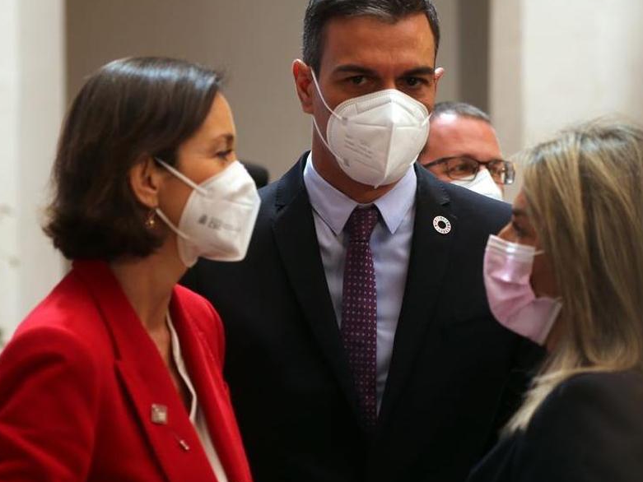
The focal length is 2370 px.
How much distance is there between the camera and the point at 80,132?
4.15 meters

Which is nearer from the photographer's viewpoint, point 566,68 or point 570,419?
point 570,419

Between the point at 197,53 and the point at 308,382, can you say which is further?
the point at 197,53

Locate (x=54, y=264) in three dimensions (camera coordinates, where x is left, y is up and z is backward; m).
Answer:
(1.32, -0.12, -11.75)

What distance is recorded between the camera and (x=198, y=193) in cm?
429

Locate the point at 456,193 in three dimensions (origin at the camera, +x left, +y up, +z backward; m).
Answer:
(-0.32, 0.11, -5.56)

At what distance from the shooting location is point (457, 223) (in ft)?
17.7

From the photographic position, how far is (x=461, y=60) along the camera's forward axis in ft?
45.9

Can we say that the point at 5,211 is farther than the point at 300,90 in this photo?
Yes

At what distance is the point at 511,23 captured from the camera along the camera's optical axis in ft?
39.5

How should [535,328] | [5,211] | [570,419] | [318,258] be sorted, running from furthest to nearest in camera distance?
[5,211] → [318,258] → [535,328] → [570,419]

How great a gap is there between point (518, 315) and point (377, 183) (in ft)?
3.48

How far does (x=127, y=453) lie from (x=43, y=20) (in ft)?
25.4

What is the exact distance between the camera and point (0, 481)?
3593 mm

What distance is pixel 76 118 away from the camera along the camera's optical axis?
4.18m

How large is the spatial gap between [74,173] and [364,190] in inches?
52.0

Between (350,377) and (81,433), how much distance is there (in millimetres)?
1327

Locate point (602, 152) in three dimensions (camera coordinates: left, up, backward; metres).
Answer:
(-0.46, 0.15, -3.91)

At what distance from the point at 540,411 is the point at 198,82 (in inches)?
41.6

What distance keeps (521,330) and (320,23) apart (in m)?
1.44

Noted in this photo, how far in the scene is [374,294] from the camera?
5.14m

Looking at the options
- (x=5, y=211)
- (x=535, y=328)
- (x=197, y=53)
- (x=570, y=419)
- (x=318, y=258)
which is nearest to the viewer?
(x=570, y=419)

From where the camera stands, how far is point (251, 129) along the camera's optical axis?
14960 millimetres
